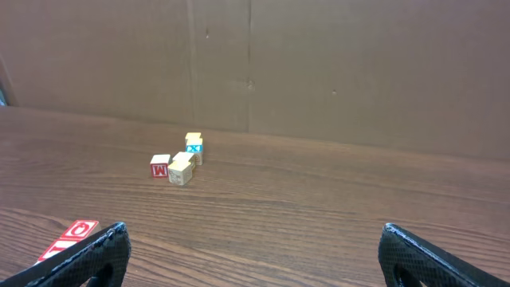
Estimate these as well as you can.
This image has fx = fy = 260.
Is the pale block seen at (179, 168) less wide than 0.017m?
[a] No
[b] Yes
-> [a]
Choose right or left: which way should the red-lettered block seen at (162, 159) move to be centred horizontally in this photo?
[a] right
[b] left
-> [a]
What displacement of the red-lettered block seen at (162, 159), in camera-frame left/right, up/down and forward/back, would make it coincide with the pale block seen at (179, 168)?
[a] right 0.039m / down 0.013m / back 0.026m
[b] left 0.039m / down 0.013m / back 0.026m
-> [a]
